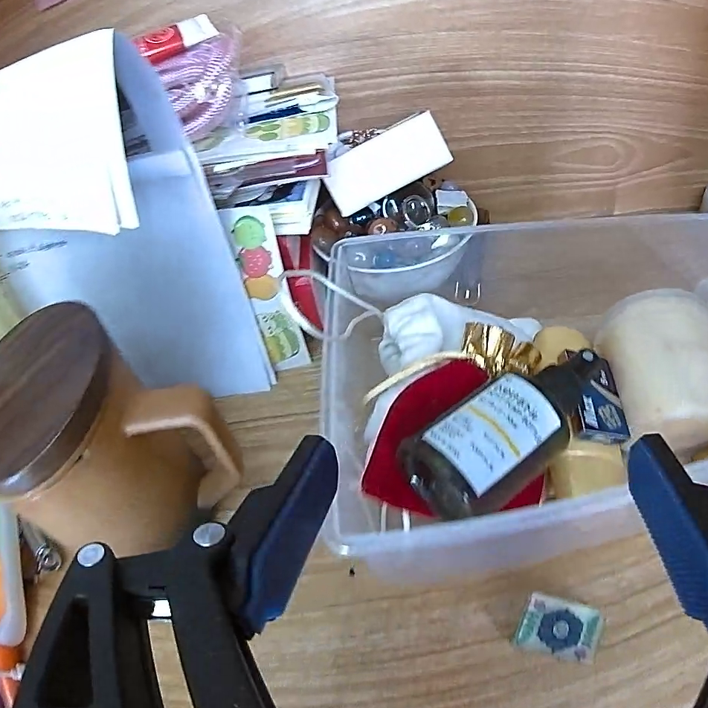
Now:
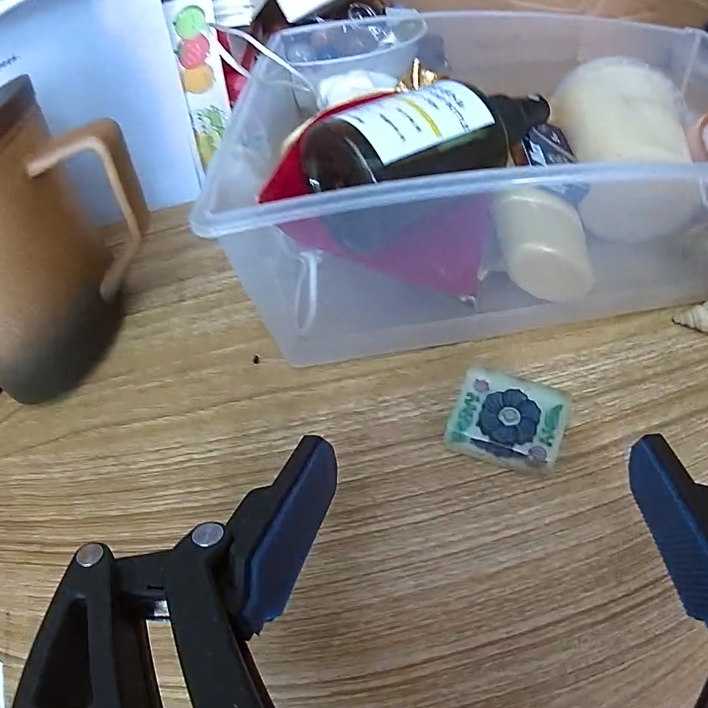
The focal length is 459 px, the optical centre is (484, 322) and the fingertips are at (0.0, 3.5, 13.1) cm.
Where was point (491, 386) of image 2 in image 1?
[547, 606]
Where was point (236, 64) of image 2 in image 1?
[297, 268]
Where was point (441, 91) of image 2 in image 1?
[517, 400]
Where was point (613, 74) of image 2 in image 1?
[658, 312]
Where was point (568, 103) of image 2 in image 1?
[615, 340]
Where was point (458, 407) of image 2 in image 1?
[522, 623]
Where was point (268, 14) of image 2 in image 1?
[321, 201]
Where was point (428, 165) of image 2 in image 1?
[510, 479]
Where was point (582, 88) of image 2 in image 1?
[628, 328]
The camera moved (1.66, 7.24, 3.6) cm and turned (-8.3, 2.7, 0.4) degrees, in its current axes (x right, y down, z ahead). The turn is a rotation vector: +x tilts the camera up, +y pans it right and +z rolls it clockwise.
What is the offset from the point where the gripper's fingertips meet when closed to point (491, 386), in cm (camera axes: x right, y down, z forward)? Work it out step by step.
Same point in image 1: (547, 606)
Lens distortion: too large to triangulate
Estimated depth: about 14.1 cm
Right of the camera = (x - centre x) * depth / focal length = (491 - 484) * 14.1 / 459 = 0.2 cm
Down from the camera = (y - centre y) * depth / focal length = (386 - 322) * 14.1 / 459 = 2.0 cm
Offset = (right, down, depth) - fingertips = (0.2, 2.0, 14.1) - (0.0, 3.5, 13.1) = (0.2, -1.5, 1.0) cm
Is that point where the fingertips would close? maybe
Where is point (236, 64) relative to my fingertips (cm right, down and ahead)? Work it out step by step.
Same point in image 1: (297, 268)
Lens distortion: too large to triangulate
Estimated depth: about 17.8 cm
Right of the camera: about -12.4 cm
Down from the camera: about -13.0 cm
Offset = (right, down, depth) - fingertips = (-12.4, -13.0, 17.8) - (0.0, 3.5, 13.1) = (-12.4, -16.5, 4.7) cm
Is that point where the fingertips would close? no
